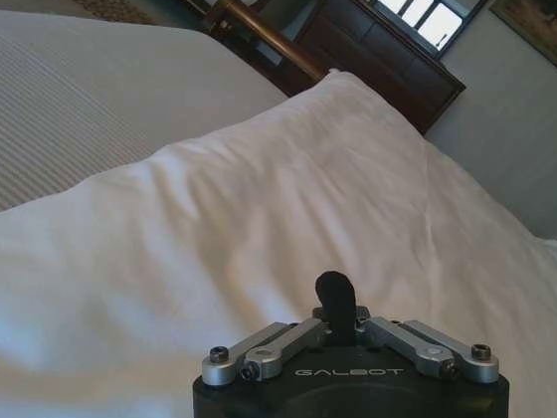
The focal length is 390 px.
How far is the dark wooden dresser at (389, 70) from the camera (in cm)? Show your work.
Physical size ≈ 113.3 cm
Endpoints: (314, 9), (442, 112)
Size in pixels = √((442 − 314)² + (112 − 9)²) = 164 px
Distance from the camera = focal length × physical size ÷ size in pixels = 390 × 113.3 ÷ 164 = 269.4 cm
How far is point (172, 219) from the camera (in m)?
0.257
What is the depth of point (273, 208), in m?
0.368
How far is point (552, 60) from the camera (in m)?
2.903
